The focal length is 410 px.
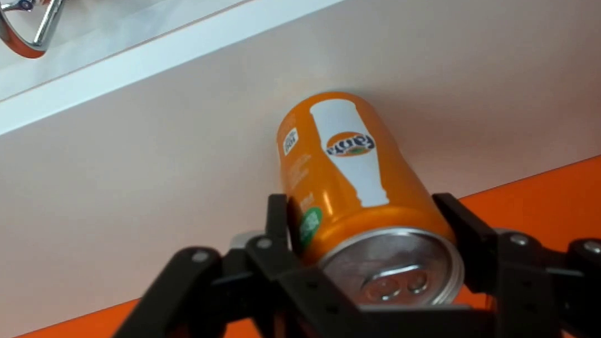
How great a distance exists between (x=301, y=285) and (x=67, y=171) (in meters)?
0.167

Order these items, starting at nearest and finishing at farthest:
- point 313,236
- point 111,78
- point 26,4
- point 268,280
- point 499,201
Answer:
point 268,280
point 313,236
point 111,78
point 499,201
point 26,4

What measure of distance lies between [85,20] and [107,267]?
50.0 centimetres

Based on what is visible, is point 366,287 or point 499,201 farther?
point 499,201

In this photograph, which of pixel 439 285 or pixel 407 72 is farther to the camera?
pixel 407 72

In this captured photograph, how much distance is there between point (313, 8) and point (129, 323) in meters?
0.137

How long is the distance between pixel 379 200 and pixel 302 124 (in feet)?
0.214

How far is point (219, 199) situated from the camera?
25.2 cm

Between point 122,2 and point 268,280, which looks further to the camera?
point 122,2

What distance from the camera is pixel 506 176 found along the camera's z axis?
0.306 metres

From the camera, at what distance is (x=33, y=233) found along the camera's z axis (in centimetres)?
23.9

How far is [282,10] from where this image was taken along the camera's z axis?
176 mm

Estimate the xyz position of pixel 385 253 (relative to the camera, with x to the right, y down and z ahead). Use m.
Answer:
(0.027, 0.027, 0.130)

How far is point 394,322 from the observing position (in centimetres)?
9.3

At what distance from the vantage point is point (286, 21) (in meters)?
0.171

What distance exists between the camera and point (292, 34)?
17.6 cm

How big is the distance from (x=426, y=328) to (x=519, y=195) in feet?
0.843

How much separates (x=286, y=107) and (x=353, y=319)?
0.138m

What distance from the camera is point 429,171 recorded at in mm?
278

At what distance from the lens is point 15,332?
33.5 centimetres

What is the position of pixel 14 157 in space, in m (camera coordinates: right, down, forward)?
(-0.139, -0.006, 0.194)

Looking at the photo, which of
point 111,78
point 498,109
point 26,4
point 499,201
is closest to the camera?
point 111,78

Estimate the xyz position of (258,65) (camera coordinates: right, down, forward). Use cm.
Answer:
(-1.9, -4.6, 18.4)
